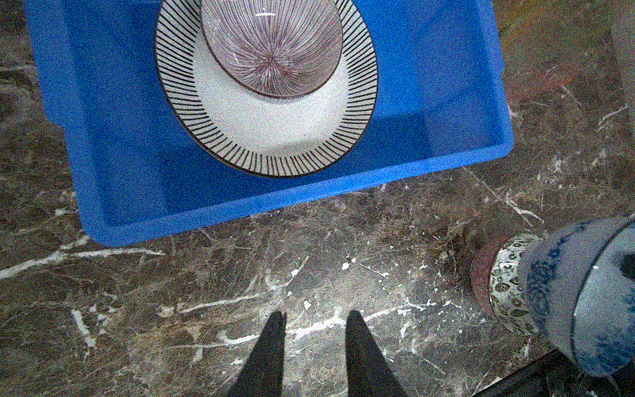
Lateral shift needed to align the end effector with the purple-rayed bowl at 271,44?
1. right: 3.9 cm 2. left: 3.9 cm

2. left: 3.9 cm

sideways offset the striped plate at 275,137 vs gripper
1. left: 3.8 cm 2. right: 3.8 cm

1. left: 3.8 cm

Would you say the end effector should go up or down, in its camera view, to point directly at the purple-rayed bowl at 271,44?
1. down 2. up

2. up

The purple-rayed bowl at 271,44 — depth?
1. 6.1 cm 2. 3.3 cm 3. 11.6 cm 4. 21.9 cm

4. 21.9 cm

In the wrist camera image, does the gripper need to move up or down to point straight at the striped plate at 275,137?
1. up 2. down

1. up

